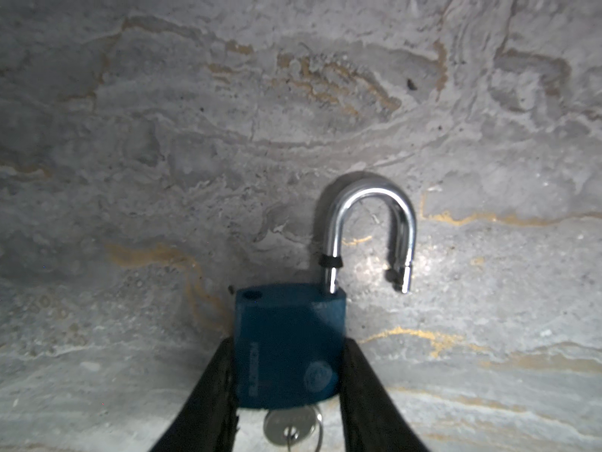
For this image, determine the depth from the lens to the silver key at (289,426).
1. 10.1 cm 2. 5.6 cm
1.

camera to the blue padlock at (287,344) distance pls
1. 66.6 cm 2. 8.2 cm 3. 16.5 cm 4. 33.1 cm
2.

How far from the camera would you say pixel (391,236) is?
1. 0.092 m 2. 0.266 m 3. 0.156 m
1.

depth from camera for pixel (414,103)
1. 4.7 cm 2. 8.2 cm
2.

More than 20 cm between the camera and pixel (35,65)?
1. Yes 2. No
2.

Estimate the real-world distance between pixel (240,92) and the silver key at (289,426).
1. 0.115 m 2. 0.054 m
1.

